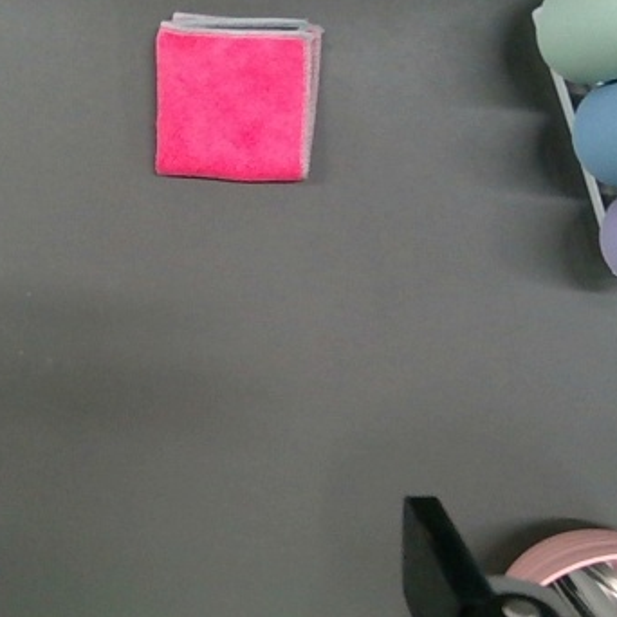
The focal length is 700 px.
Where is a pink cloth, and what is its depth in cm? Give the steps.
Position in the image: (235, 78)
Endpoints: (231, 179), (240, 20)
Size in the image = √((240 - 231)² + (179 - 20)²) = 159 px
Physical size ≈ 12.1 cm
Depth = focal length × physical size / size in the image = 700 × 12.1 / 159 = 53.3 cm
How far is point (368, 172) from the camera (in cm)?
56.1
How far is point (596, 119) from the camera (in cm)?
46.9
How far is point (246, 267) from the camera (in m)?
0.58
